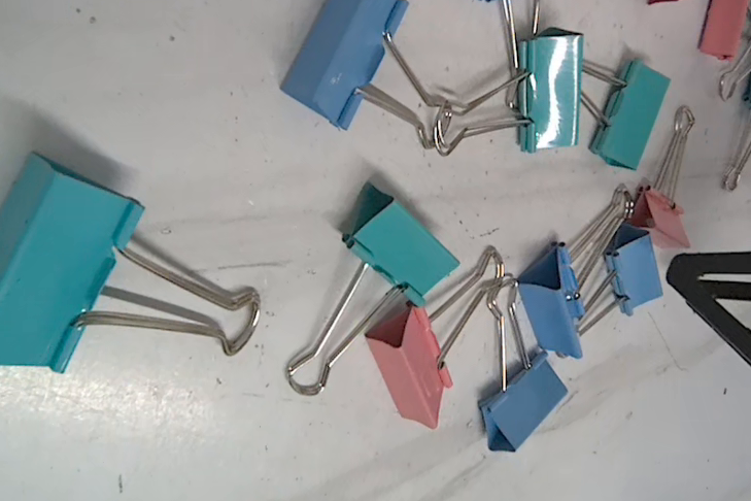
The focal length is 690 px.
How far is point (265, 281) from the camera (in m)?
0.259
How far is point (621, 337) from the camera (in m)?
0.452
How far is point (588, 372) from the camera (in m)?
0.434
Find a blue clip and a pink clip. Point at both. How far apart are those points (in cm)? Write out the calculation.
Blue clip: at (340, 58), depth ≈ 24.0 cm
Pink clip: at (401, 337), depth ≈ 29.3 cm
Gap across the image ≈ 10.4 cm
Depth gap = 29.3 - 24.0 = 5.3 cm
Total distance = √(gap across the image² + depth gap²) = √(10.4² + 5.3²) = 11.7 cm
